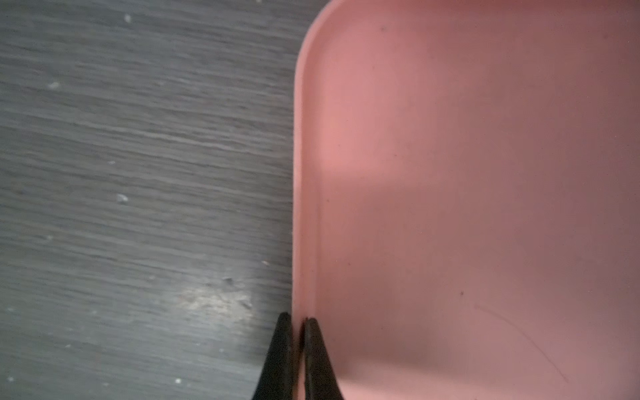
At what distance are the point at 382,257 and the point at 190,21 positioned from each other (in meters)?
0.12

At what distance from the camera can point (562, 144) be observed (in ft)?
0.27

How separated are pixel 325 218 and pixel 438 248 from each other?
1.82 inches

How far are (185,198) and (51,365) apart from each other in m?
0.10

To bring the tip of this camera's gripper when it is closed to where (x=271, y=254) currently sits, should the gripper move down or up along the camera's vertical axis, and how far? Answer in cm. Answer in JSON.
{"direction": "up", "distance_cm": 3.0}

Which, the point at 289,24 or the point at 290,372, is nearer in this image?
the point at 290,372

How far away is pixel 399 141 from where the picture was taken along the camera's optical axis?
84mm

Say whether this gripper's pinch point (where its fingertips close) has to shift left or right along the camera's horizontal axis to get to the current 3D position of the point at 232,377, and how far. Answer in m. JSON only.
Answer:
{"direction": "left", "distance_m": 0.032}

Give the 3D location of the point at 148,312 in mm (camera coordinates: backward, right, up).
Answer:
(-99, -70, -46)

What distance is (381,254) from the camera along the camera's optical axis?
0.298ft

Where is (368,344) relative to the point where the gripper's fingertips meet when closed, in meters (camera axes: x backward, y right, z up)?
(-0.001, 0.028, -0.007)

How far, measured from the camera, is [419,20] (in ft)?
0.26

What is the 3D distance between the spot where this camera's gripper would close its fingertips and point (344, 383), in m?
0.03

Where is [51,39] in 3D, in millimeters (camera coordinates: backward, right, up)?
(-91, -104, 63)

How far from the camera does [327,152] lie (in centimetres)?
8.7

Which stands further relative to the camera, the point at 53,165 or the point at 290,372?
the point at 53,165

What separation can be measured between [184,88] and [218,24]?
0.03 m

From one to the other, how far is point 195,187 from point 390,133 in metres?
0.08

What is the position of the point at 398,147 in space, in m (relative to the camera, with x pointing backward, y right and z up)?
(-0.085, 0.035, 0.019)

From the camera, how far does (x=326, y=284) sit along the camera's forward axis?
0.09 m

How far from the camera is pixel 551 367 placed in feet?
0.30

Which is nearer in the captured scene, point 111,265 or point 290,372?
point 290,372

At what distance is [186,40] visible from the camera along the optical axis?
0.293 ft

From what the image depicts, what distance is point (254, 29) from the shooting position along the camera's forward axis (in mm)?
88

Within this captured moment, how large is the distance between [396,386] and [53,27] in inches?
7.87
